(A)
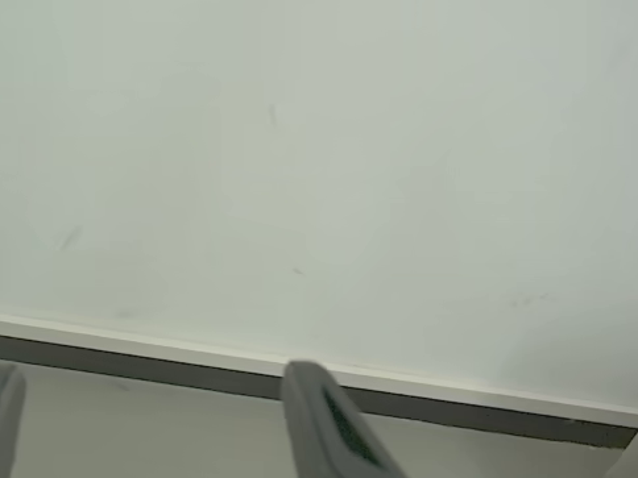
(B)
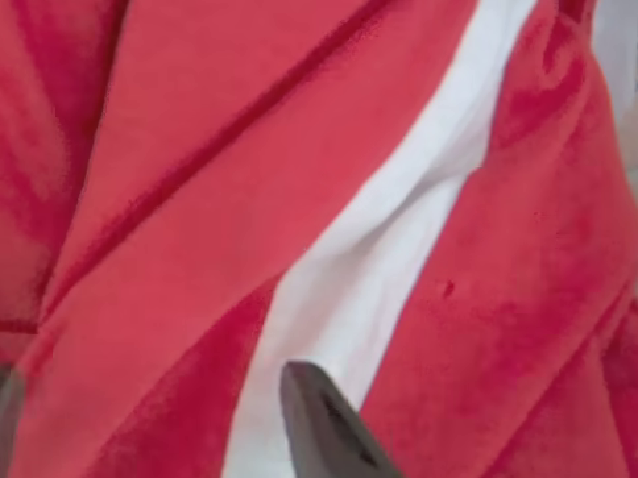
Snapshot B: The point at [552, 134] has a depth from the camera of 15.8 cm.
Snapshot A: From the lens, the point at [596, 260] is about 87.2 cm away.
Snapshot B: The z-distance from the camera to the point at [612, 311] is 15.9 cm.
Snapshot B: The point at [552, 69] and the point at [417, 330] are 6.1 cm apart.
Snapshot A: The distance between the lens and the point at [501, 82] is 75.2 cm.
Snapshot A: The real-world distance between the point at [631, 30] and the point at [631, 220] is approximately 21.5 cm.
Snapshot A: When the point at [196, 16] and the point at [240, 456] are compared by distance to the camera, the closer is the point at [196, 16].
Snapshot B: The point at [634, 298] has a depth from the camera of 16.5 cm.
